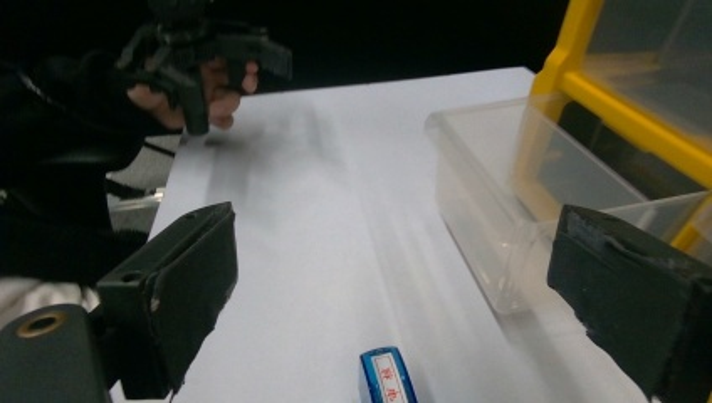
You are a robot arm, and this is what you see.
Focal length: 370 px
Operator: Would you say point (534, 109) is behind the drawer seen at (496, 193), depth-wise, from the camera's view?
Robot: Yes
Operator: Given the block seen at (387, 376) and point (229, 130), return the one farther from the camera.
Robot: point (229, 130)
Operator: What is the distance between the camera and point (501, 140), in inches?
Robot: 10.9
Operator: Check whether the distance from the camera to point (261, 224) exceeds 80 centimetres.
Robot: No
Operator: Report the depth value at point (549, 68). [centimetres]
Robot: 26.3
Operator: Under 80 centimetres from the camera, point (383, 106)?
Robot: Yes
